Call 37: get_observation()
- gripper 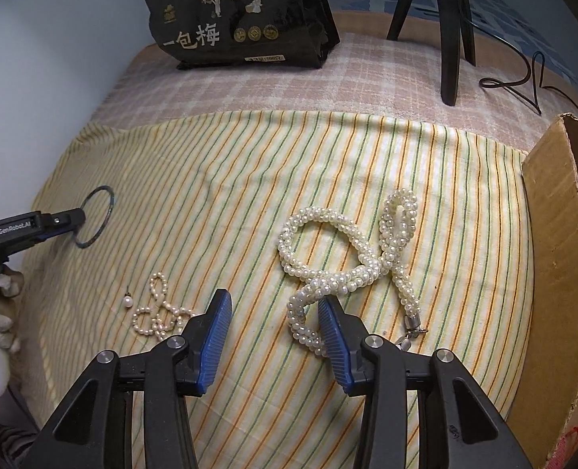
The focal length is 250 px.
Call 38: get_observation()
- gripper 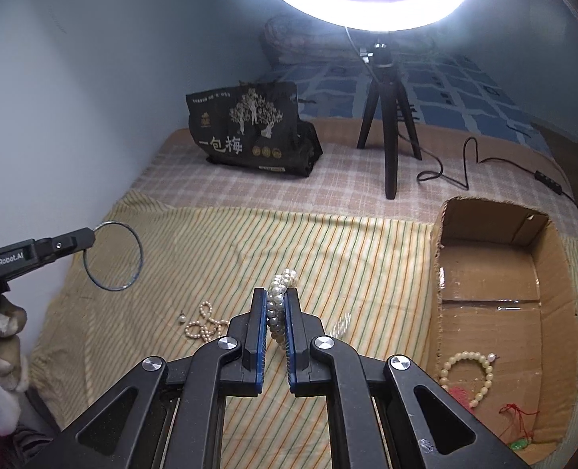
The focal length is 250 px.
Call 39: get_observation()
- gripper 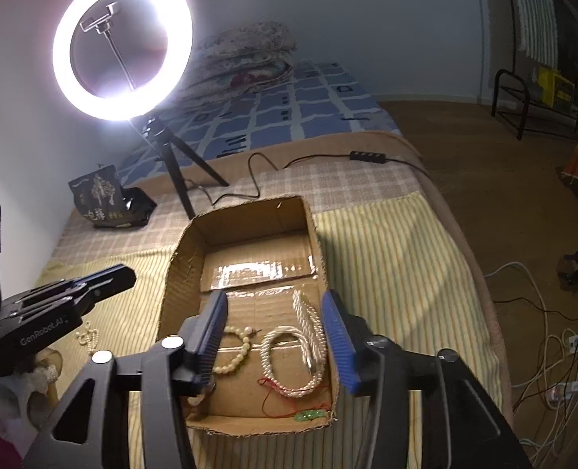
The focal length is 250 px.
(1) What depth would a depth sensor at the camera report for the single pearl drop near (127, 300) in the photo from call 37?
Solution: Somewhere near 148 mm.
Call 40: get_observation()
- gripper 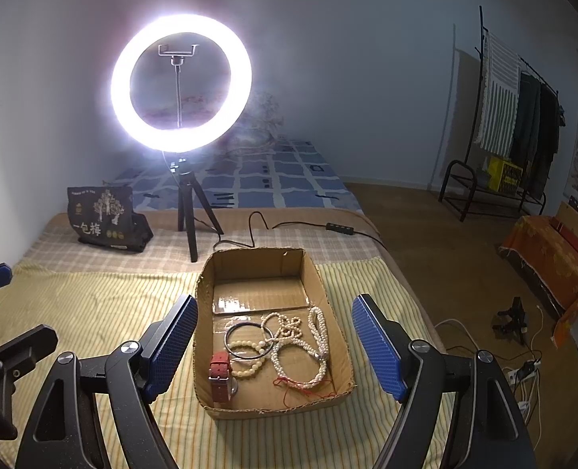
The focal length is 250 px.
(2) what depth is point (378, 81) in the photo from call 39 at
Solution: It's 1301 mm away.
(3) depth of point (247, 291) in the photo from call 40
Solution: Estimated at 402 mm.
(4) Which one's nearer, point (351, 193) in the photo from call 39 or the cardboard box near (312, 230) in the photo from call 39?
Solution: The cardboard box near (312, 230) in the photo from call 39, by the look of it.
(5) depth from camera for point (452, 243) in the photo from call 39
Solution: I'd estimate 272 mm.
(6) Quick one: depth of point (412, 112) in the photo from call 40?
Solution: 1543 mm or so.
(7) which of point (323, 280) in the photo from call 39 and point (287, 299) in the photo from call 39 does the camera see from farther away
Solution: I'd go with point (287, 299) in the photo from call 39.
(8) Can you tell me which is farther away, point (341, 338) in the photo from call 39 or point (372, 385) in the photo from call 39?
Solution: Point (341, 338) in the photo from call 39 is farther.
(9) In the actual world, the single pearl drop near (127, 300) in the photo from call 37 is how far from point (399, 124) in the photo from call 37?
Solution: Straight line: 231 mm.
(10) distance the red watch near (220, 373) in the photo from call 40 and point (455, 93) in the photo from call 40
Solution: Best guess: 2289 mm.
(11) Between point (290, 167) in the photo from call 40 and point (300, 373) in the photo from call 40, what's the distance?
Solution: 913 mm or so.
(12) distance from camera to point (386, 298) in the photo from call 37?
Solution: Roughly 117 mm from the viewpoint.
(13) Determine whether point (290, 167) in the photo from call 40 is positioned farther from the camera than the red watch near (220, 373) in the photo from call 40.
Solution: Yes.
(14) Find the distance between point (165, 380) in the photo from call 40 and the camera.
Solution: Around 69 mm.
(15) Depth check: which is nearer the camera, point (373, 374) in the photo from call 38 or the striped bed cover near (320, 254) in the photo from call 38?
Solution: Point (373, 374) in the photo from call 38, by the look of it.
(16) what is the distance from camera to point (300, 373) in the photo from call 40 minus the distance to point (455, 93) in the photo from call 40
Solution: About -1144 mm.
